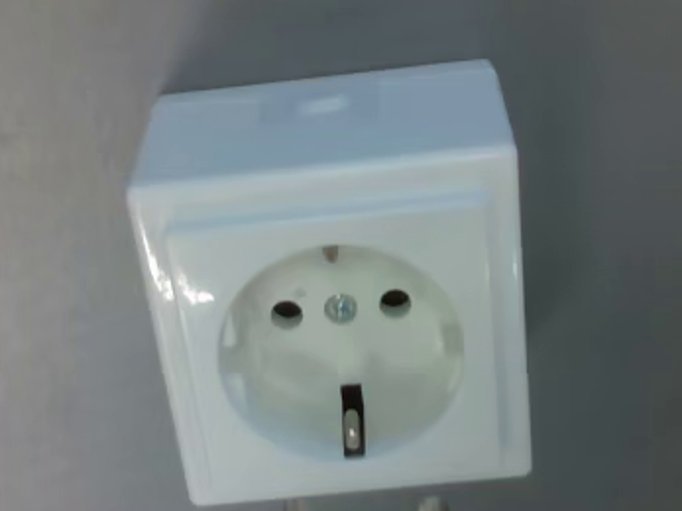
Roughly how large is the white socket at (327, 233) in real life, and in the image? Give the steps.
True span ≈ 7.2 cm
Endpoints: (312, 80), (353, 491)
Apparent span = √((353 - 312)² + (491 - 80)²) = 413 px
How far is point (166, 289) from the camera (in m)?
0.183
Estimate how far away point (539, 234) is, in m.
0.232
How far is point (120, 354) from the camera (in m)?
0.244
